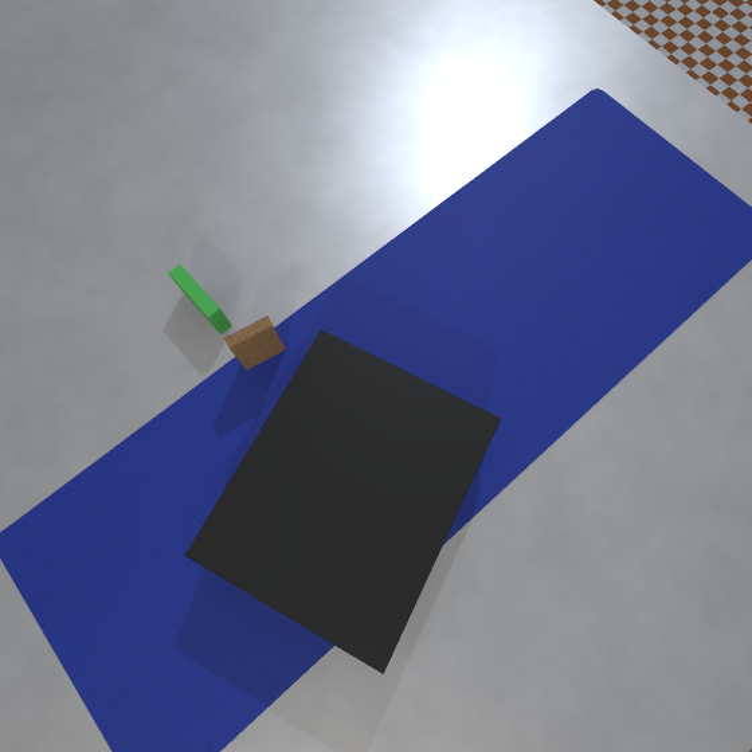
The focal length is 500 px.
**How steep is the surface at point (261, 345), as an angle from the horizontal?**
90°

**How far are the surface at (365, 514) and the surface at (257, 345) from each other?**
14.9 centimeters

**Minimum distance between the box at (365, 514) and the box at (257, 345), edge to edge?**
3.2 centimeters

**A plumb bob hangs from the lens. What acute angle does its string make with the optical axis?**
18°

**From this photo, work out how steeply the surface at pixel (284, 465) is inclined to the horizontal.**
0°

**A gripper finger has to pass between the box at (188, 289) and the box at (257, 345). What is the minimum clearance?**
3.0 centimeters

